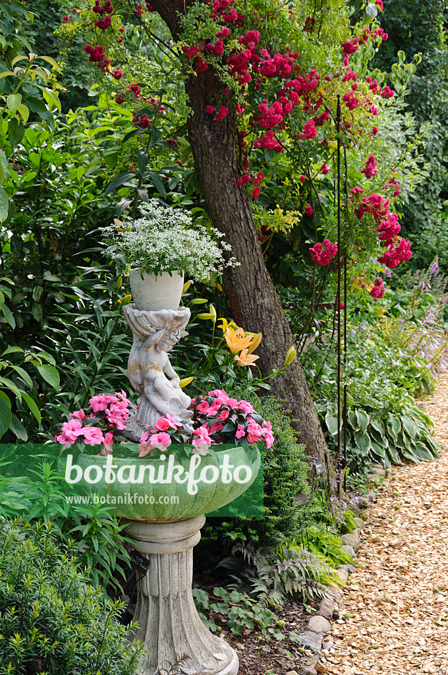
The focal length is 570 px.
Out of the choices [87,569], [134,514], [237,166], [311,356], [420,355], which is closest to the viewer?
[87,569]

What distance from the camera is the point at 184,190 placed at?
3568mm

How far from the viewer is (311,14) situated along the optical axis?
123 inches

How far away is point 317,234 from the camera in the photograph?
3518 mm

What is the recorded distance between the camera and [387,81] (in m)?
7.87

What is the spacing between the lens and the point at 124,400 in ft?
6.77

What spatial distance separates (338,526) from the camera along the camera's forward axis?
307 cm

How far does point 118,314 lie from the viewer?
8.23 ft

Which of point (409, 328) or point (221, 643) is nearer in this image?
point (221, 643)

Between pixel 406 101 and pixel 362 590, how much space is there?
24.0ft

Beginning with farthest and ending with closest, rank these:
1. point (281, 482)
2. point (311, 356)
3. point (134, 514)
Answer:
1. point (311, 356)
2. point (281, 482)
3. point (134, 514)

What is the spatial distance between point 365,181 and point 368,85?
23.7 inches

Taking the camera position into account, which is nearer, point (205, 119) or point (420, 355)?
point (205, 119)

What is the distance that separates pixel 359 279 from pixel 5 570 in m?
2.89

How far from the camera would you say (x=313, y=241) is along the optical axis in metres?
3.54

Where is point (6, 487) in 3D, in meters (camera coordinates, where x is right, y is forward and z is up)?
(-0.67, 1.76, -0.46)

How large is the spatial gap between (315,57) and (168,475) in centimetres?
227

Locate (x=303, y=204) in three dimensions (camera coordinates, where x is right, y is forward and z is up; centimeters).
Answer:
(50, 359, 83)

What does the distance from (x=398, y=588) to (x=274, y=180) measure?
2.48 meters

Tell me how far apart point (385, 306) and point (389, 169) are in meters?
2.01

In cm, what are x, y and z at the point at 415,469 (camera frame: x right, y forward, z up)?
(133, 397, -92)

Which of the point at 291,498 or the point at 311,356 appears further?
the point at 311,356

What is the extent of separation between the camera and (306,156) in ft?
10.8
